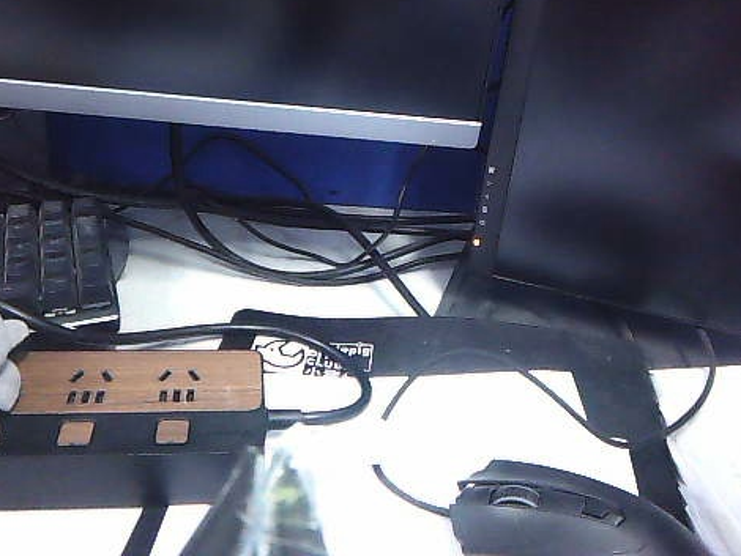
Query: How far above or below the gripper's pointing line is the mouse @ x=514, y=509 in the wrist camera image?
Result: Down 202 mm.
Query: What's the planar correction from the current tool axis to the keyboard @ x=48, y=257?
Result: Left 161 mm, down 176 mm.
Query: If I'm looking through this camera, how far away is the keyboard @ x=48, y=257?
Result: 416 mm.
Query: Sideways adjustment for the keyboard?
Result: Left 161 mm.
